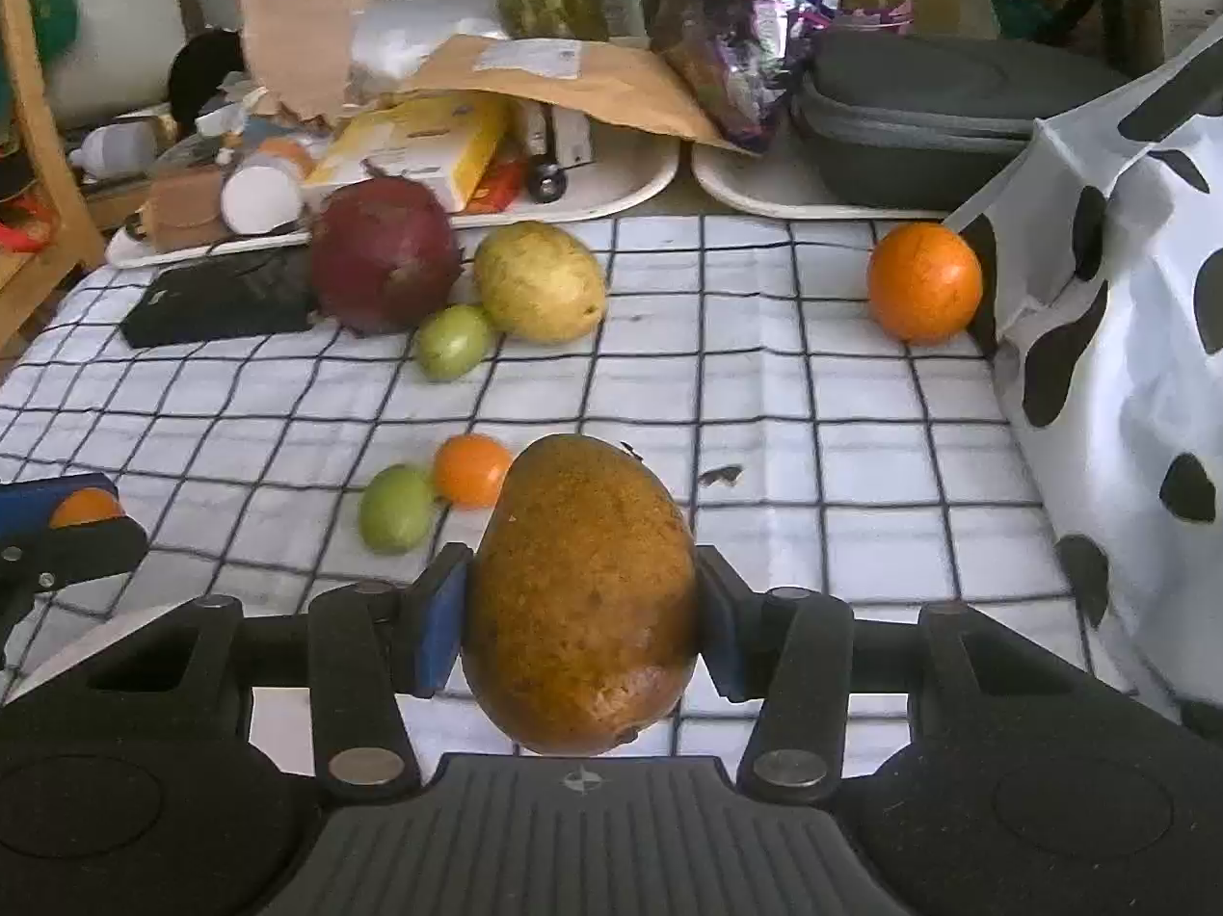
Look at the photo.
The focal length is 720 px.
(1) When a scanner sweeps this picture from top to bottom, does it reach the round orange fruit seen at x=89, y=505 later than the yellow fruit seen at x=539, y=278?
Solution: yes
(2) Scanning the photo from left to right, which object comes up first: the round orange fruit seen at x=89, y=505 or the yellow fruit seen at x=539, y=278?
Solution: the round orange fruit
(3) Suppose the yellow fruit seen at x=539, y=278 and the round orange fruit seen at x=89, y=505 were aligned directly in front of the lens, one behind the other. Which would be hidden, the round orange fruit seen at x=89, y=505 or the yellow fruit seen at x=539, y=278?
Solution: the yellow fruit
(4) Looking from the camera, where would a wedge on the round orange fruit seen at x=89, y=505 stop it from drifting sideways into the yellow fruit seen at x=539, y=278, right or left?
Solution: right
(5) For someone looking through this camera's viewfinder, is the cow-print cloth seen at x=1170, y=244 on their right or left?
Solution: right
